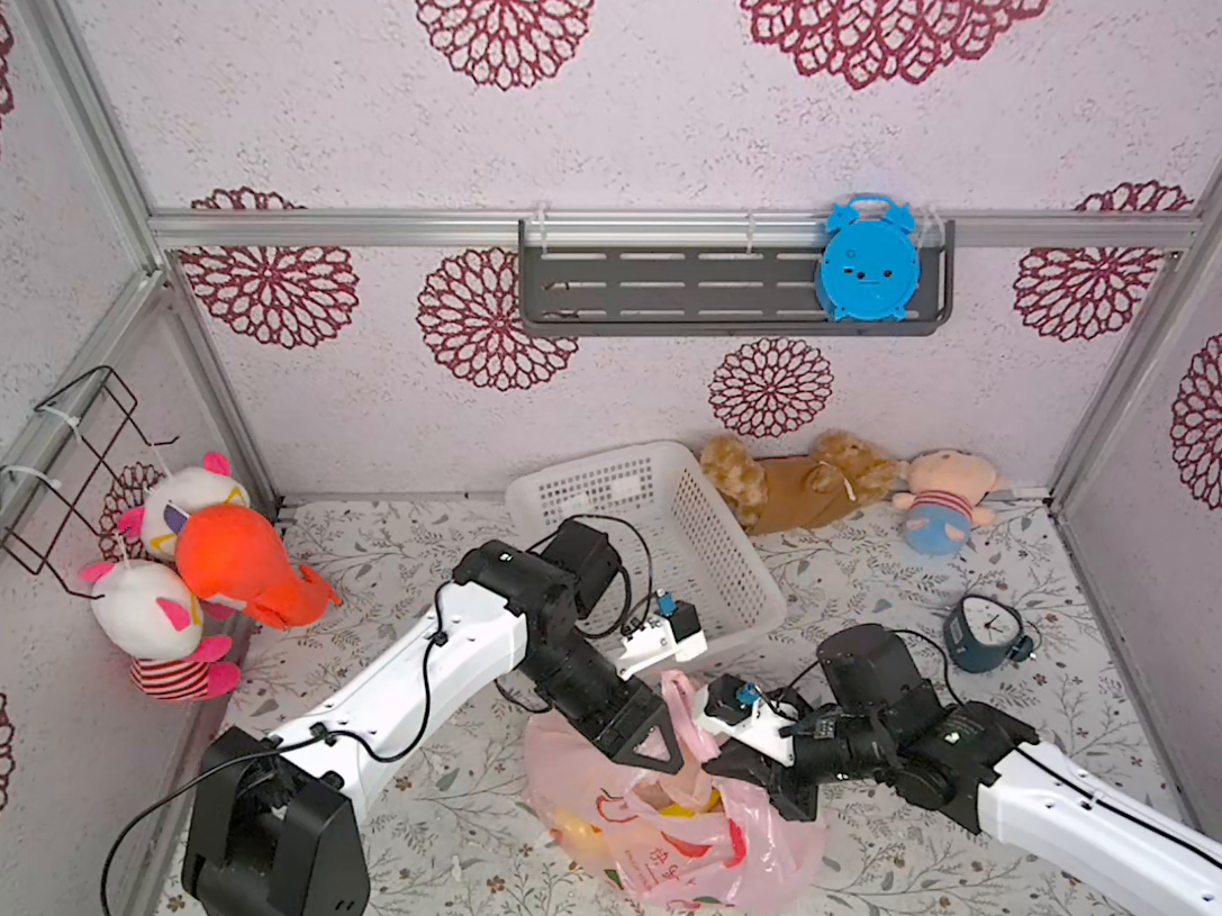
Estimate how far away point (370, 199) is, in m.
0.94
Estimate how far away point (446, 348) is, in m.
1.09
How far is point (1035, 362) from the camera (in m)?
1.11
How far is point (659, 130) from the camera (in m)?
0.88
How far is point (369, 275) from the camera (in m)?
1.01
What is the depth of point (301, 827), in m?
0.45
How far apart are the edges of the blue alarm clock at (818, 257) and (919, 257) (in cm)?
10.9
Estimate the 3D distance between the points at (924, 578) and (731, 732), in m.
0.58
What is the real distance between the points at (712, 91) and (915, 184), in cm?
25.1
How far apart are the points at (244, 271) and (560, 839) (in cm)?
76.1
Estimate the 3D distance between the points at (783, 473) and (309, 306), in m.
0.64
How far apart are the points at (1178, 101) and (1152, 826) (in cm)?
77.8
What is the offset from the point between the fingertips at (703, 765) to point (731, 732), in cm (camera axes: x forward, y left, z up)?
-9.7, -1.4, 4.9
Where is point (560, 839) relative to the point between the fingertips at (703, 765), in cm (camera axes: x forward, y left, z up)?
12.3, 14.2, -10.6
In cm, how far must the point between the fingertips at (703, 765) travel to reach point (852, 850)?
24.4
